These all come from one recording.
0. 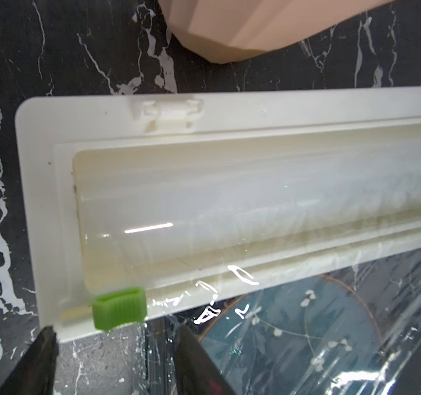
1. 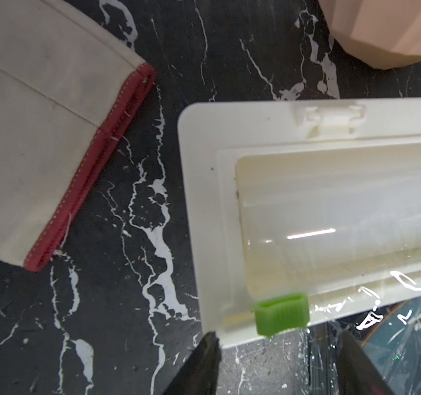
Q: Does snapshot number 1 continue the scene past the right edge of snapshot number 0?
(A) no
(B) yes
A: A
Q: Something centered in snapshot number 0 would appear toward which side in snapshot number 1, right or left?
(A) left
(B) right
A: B
